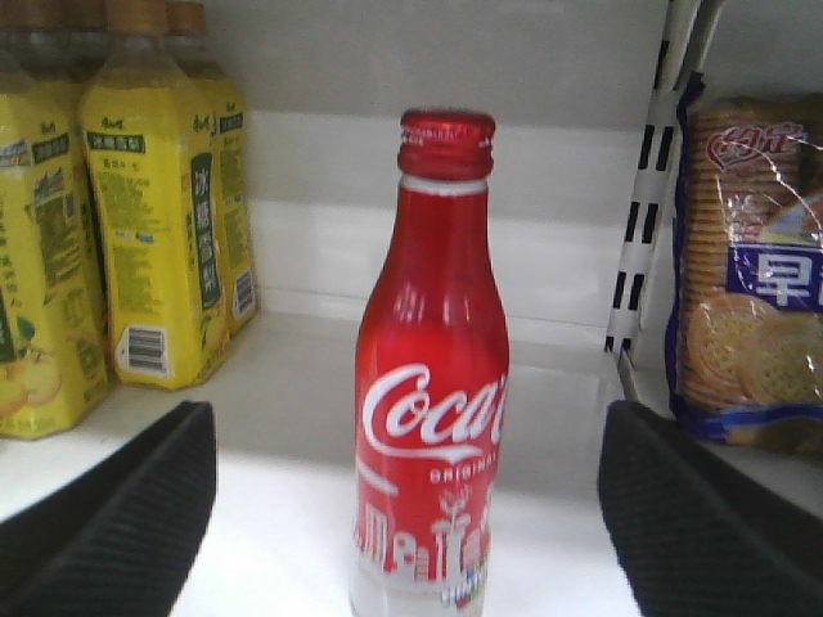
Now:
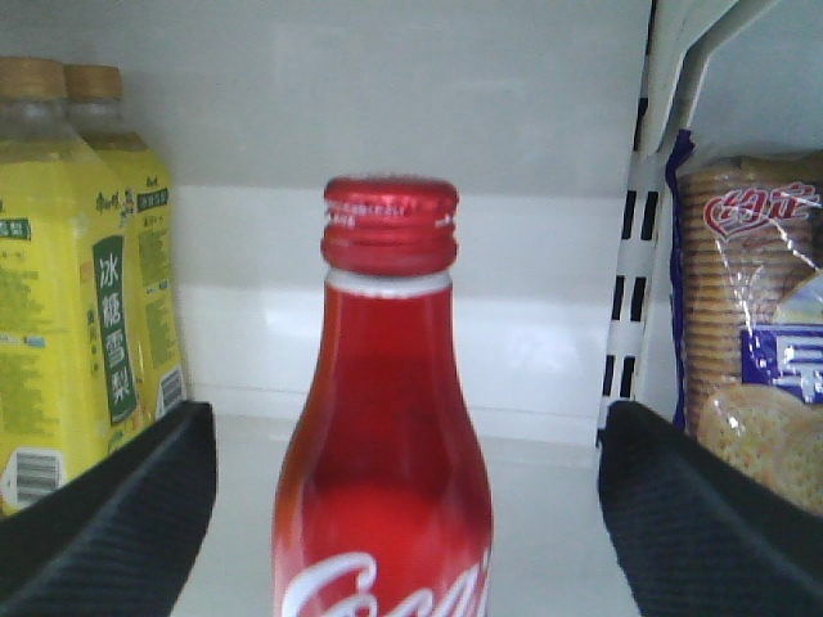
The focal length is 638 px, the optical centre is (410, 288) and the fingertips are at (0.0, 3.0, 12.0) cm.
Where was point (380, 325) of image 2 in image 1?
[437, 215]
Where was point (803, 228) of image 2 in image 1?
[790, 161]
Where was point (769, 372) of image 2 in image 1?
[750, 283]
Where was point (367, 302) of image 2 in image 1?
[429, 198]
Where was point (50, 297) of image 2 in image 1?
[158, 201]
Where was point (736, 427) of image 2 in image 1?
[719, 328]
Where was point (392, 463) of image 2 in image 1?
[443, 308]
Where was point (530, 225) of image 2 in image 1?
[558, 154]
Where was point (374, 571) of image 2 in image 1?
[428, 377]
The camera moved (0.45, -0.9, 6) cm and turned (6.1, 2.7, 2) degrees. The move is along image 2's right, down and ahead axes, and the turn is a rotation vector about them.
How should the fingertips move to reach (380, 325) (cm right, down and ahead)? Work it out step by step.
In image 1: (437, 215)
Lens distortion: small
Without the rotation = (437, 215) rotated by (-6.1, -2.7, -2) degrees = (405, 283)
Shift in y = 283 − 325 = -42 px
Pixels from centre = 283 − 288 = -5 px
Depth = (focal length × move down − pixels from centre × move ahead) ÷ shift = (638 × (-0.9) − (-5) × 6) ÷ (-42) = (-574.2 − (-30)) ÷ (-42) = -544.2 ÷ (-42) = 13.0 cm
Right of the camera = (x − centre x) × depth ÷ focal length = (380 − 410) × 13.0 ÷ 638 = -0.6 cm
Down from the camera = (y − centre y) × depth ÷ focal length = (325 − 288) × 13.0 ÷ 638 = 0.8 cm
From the fingertips = (right, down, depth) − fingertips = (-0.6, 0.8, 13.0) − (0.0, 3.0, 12.0) = (-0.6, -2.2, 1.0) cm
Between the fingers? no
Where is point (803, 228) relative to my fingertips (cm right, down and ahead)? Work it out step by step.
In image 1: (790, 161)
Lens distortion: small
Without the rotation = (790, 161) rotated by (-6.1, -2.7, -2) degrees = (741, 221)
Shift in x = 741 − 803 = -62 px
Pixels from centre = 741 − 410 = 331 px
Depth = (focal length × move right − pixels from centre × move ahead) ÷ shift = (638 × 0.45 − 331 × 6) ÷ (-62) = (287.1 − 1986) ÷ (-62) = -1698.9 ÷ (-62) = 27.4 cm
Right of the camera ≈ 16.7 cm
Down from the camera ≈ -2.6 cm
From the fingertips = (right, down, depth) − fingertips = (16.7, -2.6, 27.4) − (0.0, 3.0, 12.0) = (16.7, -5.6, 15.4) cm
Between the fingers? no
